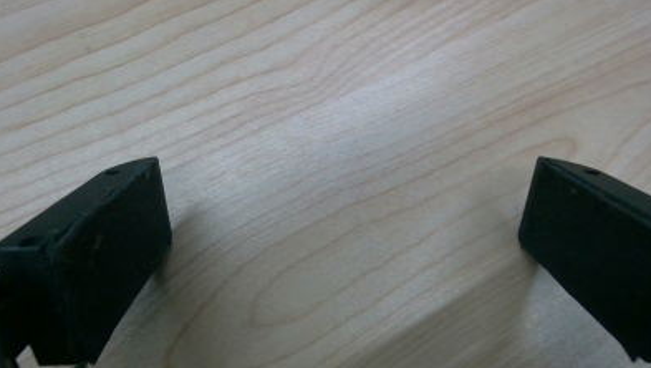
Q: Let me know the depth of the spot at column 98, row 154. Measure in cm.
A: 10.5 centimetres
Q: Report the point-to-point distance between the spot at column 279, row 315 and the spot at column 33, row 135. Measure in cm.
A: 9.2 centimetres
Q: How much distance lies between the spot at column 520, row 234 and the spot at column 517, row 251, point to point in cm?
A: 0.5 centimetres
Q: Let me know the depth of the spot at column 279, row 315. Measure in cm.
A: 9.0 centimetres
